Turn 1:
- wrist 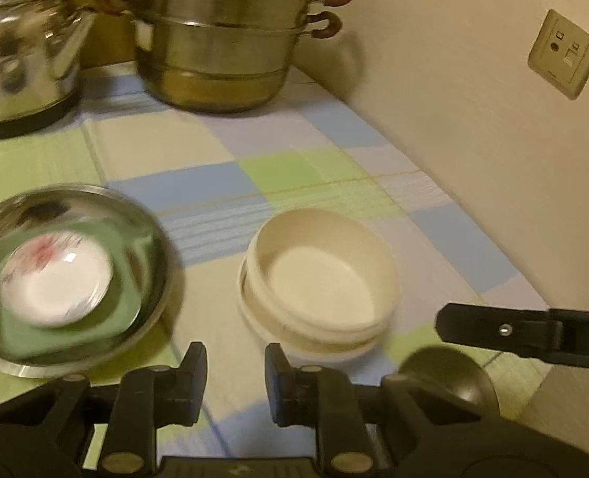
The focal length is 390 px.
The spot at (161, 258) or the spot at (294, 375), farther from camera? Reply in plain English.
The spot at (161, 258) is the farther one.
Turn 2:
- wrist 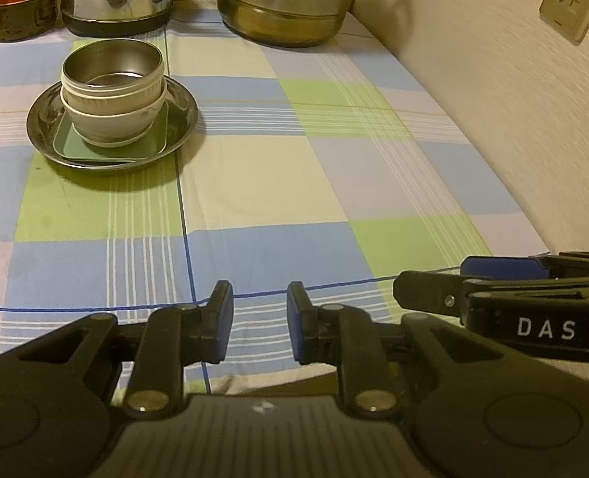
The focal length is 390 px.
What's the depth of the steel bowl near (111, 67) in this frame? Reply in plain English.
Maybe 0.395 meters.
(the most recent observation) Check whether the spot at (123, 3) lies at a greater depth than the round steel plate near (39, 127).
Yes
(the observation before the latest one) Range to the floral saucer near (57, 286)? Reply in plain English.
About 0.301 meters from the camera.
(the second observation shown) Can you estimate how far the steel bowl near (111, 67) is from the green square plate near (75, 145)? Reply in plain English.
Somewhere around 0.105 meters.
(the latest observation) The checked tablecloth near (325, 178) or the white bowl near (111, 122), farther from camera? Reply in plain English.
The farther one is the checked tablecloth.
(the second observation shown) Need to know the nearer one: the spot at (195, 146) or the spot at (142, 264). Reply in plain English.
The nearer one is the spot at (142, 264).
